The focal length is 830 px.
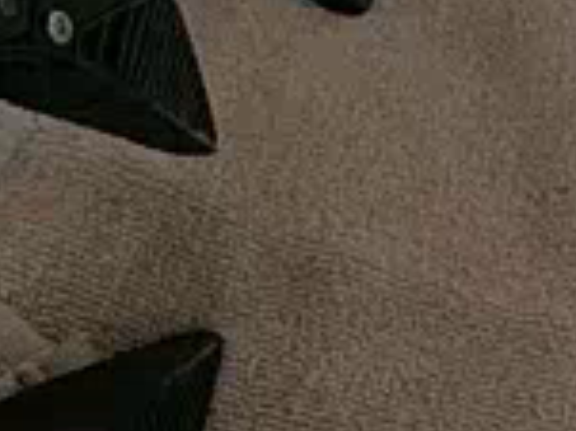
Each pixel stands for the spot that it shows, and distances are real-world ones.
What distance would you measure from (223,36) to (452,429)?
0.141 metres

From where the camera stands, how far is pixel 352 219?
9.28 inches

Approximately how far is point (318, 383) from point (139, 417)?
0.050m

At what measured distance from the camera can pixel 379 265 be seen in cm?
22.6

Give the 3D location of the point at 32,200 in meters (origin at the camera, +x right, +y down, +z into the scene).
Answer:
(-0.063, -0.004, 0.238)

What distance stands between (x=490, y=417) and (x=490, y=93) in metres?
0.103

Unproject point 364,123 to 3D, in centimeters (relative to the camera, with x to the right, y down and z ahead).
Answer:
(2.3, -2.7, 24.6)

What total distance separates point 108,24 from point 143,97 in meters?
0.016

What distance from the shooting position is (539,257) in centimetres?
22.1

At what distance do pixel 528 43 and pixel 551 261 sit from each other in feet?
0.257

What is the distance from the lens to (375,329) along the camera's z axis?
0.215m

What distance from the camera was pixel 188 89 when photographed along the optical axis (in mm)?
195

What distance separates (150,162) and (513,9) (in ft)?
0.405

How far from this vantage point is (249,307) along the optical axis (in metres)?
0.223

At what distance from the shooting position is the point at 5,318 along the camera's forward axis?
21.9 cm

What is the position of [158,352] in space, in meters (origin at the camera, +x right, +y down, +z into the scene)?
(-0.028, 0.032, 0.202)

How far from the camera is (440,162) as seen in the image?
0.785 feet

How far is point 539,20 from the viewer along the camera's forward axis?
0.263 m
